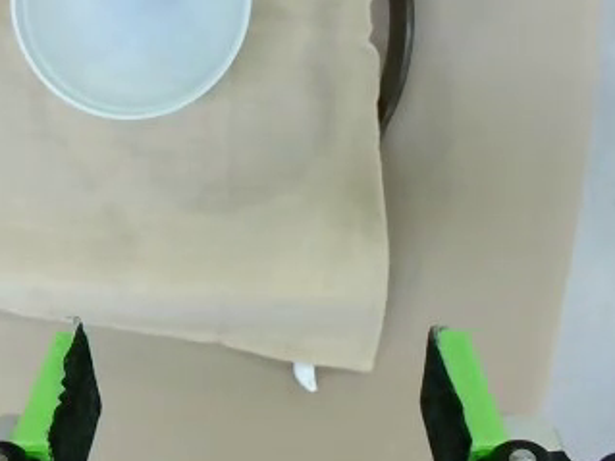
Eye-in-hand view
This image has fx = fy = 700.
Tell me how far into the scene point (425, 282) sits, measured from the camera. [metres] It's 0.402 meters away.
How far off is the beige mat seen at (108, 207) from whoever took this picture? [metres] It's roughly 0.373 meters from the lens.
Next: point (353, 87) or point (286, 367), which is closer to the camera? Point (353, 87) is closer to the camera.
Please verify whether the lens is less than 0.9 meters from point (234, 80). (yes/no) yes
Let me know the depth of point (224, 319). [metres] It's about 0.393 meters away.
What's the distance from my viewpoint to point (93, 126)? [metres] I'd say 0.364 meters.
